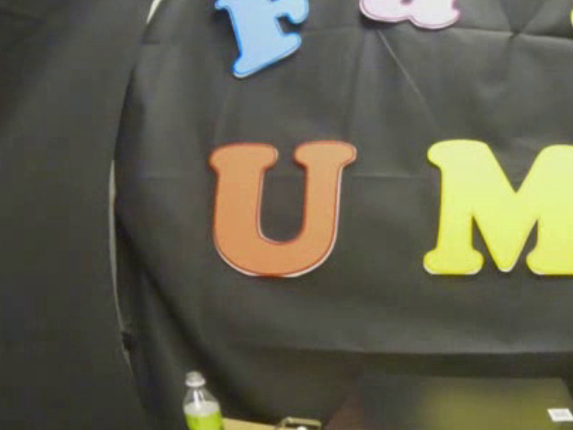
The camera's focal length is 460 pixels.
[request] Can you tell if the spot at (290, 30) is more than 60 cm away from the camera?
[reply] yes
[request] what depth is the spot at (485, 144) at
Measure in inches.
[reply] 34.7
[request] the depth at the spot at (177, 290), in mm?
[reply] 1014
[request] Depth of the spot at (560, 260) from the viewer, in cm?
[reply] 76.4
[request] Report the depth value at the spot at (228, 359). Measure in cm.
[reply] 95.3
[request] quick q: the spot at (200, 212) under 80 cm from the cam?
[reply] no
